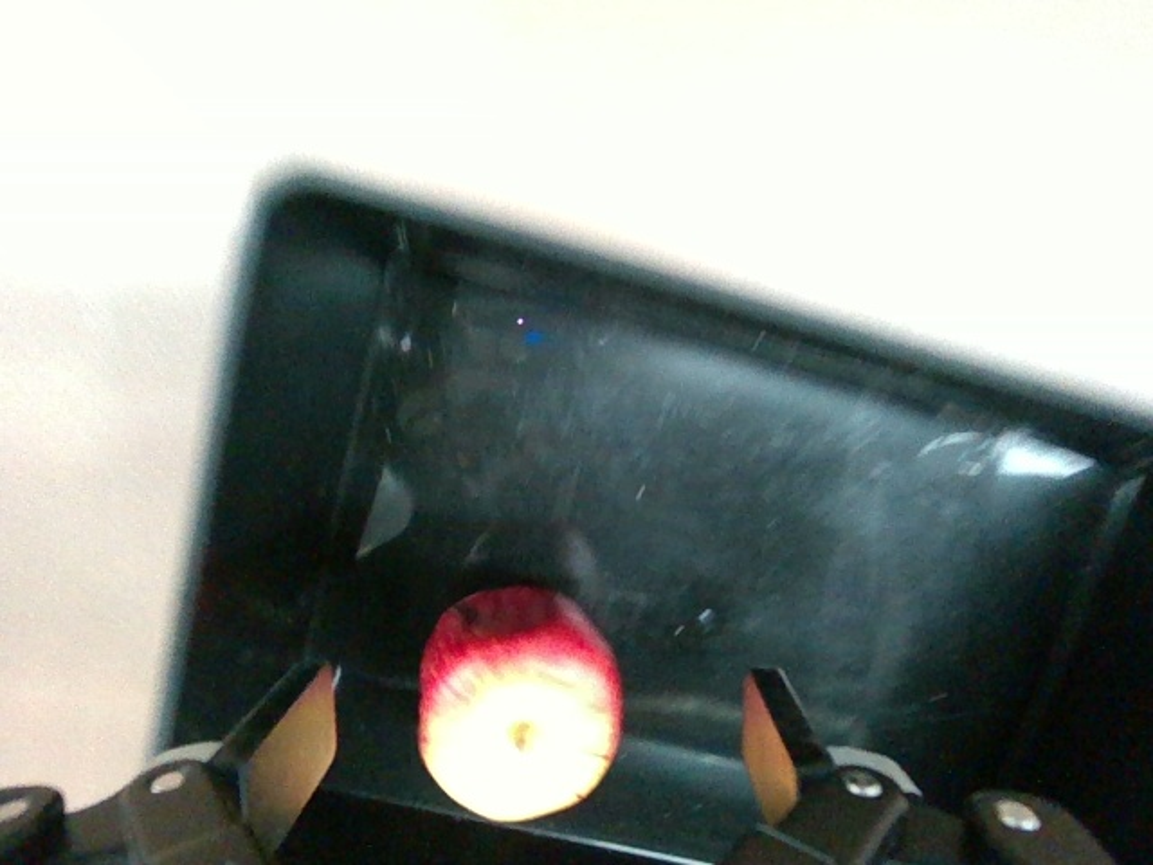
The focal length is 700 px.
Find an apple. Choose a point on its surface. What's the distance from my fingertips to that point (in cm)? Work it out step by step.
Where the fingertips would meet: at (538, 704), depth ≈ 16.4 cm
Apple: at (519, 700), depth ≈ 22.1 cm
Forward = object depth − fingertip depth = 22.1 − 16.4 = 5.7 cm
Right of the fingertips ≈ -1.0 cm
Down from the fingertips ≈ 2.0 cm
Distance = √(forward² + right² + down²) = √(5.7² + (-1.0)² + 2.0²) = 6.1 cm
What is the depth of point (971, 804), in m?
0.100
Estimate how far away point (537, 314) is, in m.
0.253
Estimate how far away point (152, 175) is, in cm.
24.4
